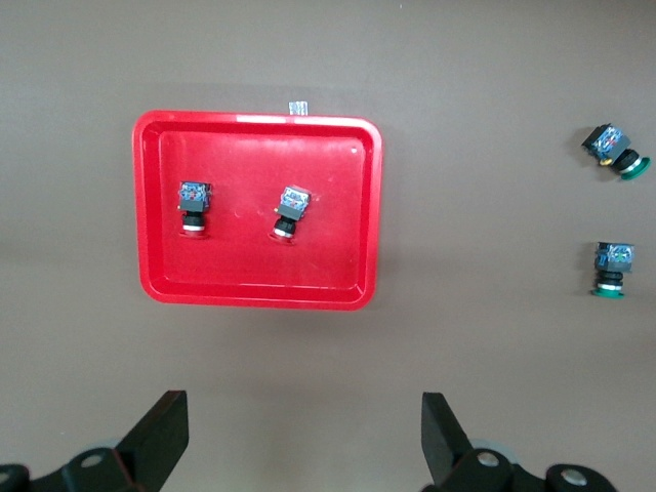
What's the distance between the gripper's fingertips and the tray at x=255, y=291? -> 42.6 centimetres
